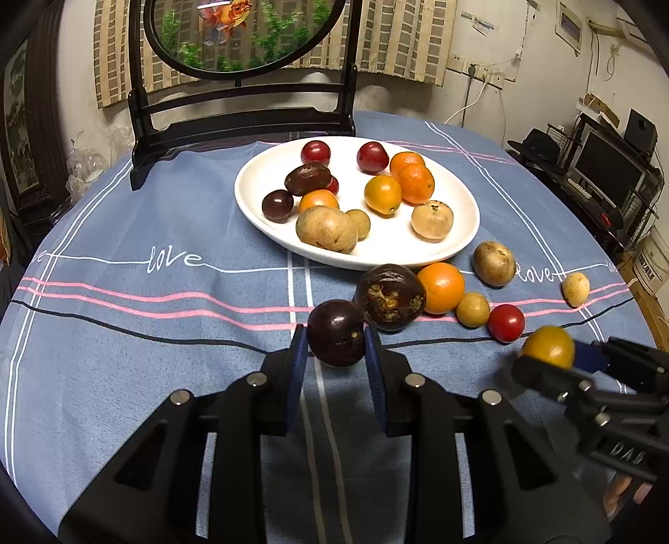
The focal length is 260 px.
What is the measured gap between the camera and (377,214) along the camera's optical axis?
256 mm

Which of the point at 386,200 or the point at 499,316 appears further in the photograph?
the point at 386,200

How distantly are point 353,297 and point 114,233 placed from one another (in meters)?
0.276

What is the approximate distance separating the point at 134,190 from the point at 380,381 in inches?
15.64

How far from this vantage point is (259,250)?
0.707 ft

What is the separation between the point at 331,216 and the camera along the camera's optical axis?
174 mm

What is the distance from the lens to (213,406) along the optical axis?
0.224ft

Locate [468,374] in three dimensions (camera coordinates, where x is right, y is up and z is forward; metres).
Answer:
(0.093, -0.076, 0.150)

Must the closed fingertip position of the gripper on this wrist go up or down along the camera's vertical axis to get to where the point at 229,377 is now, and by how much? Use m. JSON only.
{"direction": "down", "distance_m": 0.033}

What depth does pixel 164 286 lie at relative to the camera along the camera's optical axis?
0.566 feet

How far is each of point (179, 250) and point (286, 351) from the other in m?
0.154

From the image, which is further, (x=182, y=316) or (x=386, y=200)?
(x=386, y=200)

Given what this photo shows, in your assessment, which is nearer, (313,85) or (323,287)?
(323,287)

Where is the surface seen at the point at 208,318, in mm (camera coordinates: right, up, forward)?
(-83, -35, 153)

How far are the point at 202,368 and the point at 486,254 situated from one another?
24.1cm

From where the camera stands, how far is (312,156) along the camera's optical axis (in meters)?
0.288

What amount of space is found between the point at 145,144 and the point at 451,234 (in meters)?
0.459

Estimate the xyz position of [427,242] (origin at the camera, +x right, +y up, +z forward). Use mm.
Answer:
(88, 22, 230)

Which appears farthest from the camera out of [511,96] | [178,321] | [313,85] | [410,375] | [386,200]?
[511,96]

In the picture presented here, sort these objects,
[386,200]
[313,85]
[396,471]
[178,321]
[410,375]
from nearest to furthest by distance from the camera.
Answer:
[410,375] < [396,471] < [178,321] < [386,200] < [313,85]

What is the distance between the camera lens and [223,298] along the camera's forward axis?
17.4 cm

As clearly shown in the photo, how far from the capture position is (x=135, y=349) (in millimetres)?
135

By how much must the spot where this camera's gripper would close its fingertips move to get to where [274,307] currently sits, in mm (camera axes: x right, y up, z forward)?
(-42, 5, 46)

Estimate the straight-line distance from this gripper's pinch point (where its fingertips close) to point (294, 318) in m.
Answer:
0.049

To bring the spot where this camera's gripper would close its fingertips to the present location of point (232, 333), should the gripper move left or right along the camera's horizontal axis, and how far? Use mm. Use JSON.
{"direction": "left", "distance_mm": 65}

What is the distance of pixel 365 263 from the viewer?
0.168m

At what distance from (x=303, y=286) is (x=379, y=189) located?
119 millimetres
